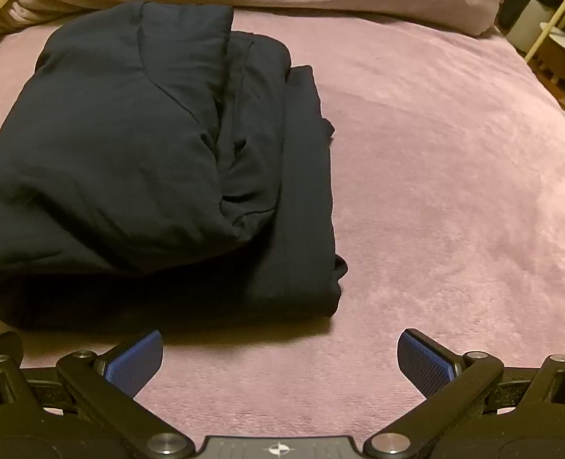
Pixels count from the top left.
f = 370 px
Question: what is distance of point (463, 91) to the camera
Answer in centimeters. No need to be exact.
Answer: Around 45 cm

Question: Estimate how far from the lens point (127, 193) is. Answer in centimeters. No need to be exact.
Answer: Around 18 cm

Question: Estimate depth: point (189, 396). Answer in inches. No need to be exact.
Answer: Around 8 in

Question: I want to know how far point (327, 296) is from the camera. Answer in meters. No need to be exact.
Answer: Around 0.23 m

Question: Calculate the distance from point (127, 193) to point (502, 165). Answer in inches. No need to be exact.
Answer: Around 14 in

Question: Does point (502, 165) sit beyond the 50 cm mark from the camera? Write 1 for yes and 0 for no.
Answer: 0

